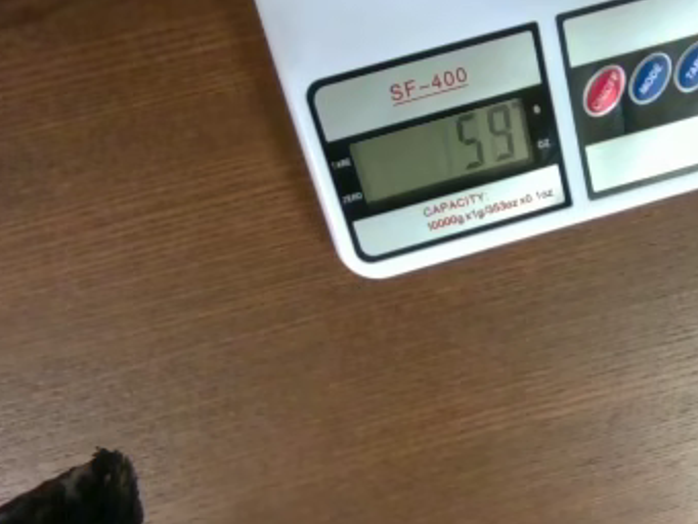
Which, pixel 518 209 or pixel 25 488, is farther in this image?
pixel 25 488

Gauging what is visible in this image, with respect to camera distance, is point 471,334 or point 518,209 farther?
point 471,334

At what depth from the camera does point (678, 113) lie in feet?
0.618

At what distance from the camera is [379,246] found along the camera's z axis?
20.4 centimetres

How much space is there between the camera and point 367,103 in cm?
19.1

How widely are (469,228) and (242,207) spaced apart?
73mm

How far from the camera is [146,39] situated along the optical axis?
0.696 ft

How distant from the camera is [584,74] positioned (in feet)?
0.610

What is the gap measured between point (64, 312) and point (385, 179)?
0.114 m

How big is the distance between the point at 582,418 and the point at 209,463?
0.132 meters

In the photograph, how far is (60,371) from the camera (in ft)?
0.774

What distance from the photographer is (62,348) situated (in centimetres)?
23.4

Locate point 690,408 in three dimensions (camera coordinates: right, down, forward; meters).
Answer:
(0.125, 0.054, 0.226)

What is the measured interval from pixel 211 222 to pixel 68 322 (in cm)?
5.7

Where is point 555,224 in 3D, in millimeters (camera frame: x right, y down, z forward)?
(65, -12, 201)

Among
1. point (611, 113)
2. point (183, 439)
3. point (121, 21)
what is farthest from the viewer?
point (183, 439)

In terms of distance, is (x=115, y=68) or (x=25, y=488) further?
(x=25, y=488)

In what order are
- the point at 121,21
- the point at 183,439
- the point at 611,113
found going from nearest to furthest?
the point at 611,113 → the point at 121,21 → the point at 183,439

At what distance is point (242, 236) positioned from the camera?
0.223 metres

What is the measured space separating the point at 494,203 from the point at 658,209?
0.201ft

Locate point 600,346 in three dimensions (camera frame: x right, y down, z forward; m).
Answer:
(0.088, 0.030, 0.223)

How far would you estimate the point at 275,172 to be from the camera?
21.8 cm

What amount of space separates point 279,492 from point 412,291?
0.087m
